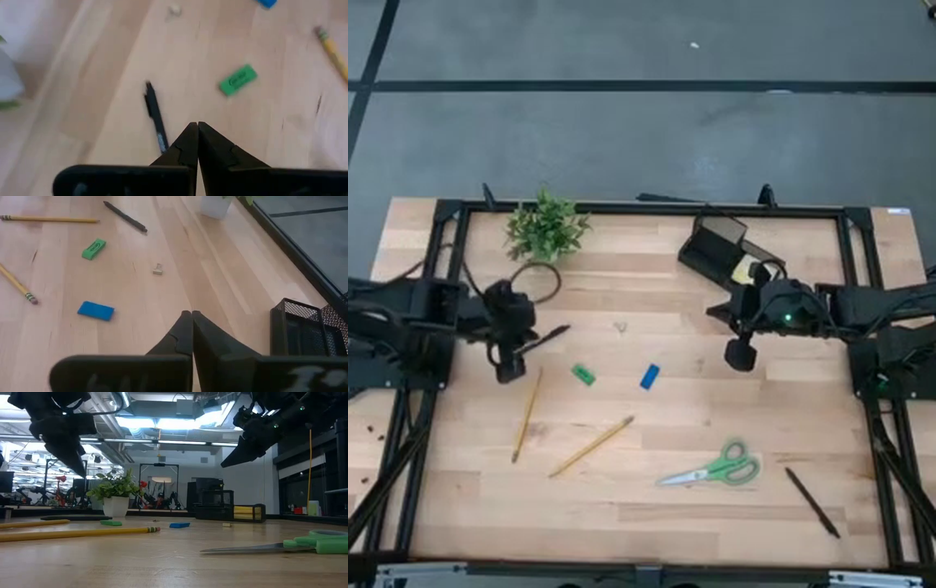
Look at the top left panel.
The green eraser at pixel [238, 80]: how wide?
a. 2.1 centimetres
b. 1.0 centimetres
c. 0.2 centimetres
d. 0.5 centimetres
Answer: a
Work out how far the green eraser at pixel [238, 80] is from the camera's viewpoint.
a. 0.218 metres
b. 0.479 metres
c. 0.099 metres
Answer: a
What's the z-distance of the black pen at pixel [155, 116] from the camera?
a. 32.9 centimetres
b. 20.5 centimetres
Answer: b
